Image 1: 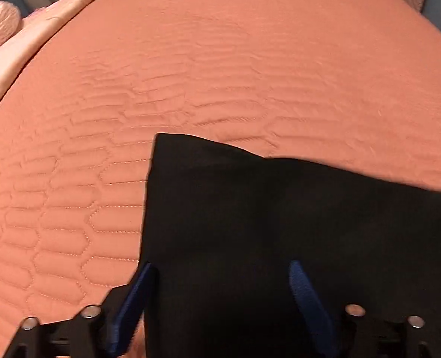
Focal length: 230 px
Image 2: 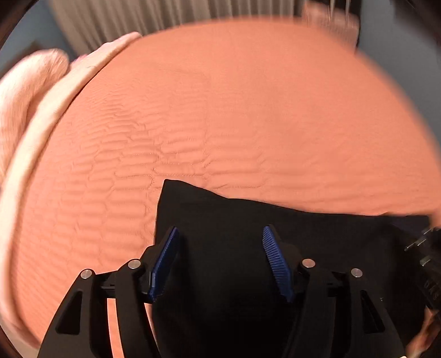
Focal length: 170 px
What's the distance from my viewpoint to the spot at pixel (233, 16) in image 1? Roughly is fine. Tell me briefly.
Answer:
31 cm, roughly.
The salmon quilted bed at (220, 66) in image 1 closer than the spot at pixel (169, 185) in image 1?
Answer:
no
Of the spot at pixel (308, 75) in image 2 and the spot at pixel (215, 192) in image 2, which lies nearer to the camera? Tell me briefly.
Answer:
The closer one is the spot at pixel (215, 192) in image 2.
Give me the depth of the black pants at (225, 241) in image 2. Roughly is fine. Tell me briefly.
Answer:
Depth: 15 cm.
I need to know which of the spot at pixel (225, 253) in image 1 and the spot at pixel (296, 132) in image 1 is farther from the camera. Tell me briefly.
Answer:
I'd go with the spot at pixel (296, 132) in image 1.
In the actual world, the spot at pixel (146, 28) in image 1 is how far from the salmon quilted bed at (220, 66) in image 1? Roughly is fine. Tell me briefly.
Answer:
Roughly 21 cm.
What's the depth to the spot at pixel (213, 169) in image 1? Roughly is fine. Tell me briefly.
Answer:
It's about 17 cm away.
